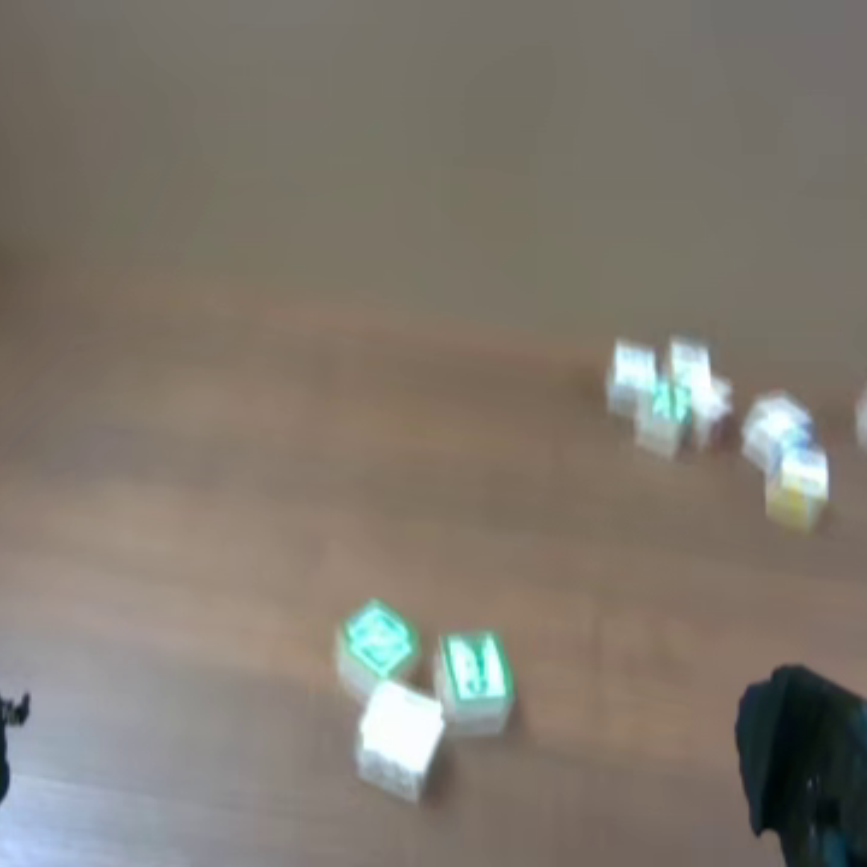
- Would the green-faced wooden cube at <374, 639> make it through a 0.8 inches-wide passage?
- no
